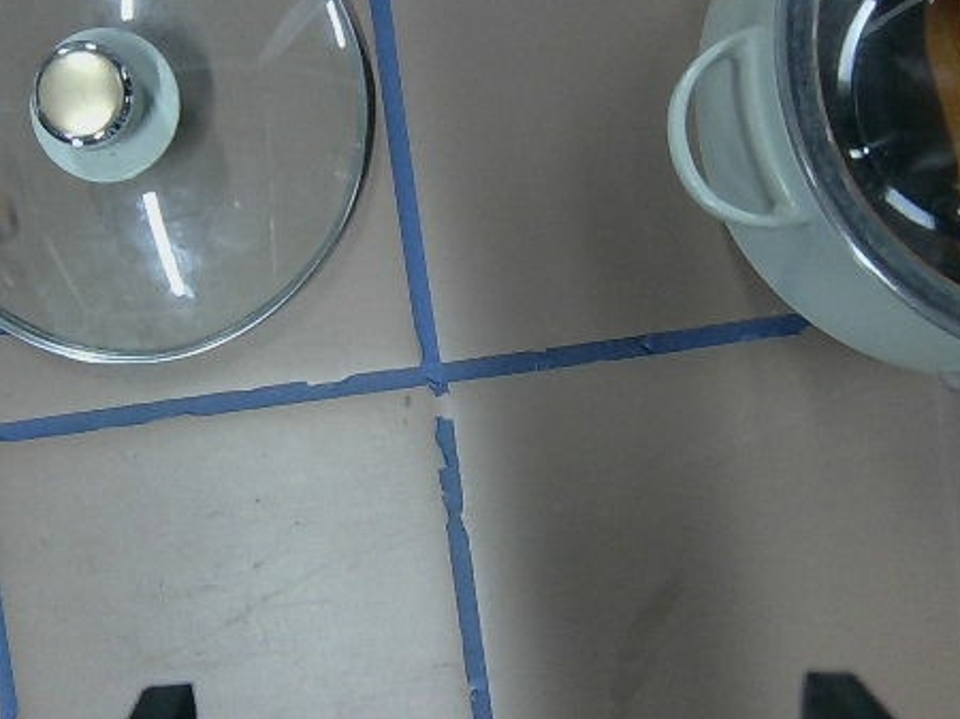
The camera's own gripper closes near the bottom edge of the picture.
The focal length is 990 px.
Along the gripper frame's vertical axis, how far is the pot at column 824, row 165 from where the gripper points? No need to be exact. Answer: Up 10 cm
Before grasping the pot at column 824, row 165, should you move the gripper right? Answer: Yes
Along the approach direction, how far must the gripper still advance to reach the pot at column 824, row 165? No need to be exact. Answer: 19 cm
